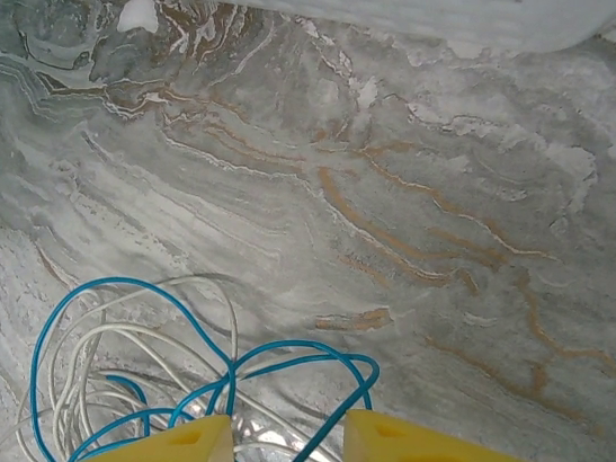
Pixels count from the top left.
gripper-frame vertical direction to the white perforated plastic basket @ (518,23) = up
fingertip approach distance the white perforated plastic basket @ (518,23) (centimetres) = 7
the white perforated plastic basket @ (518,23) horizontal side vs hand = right
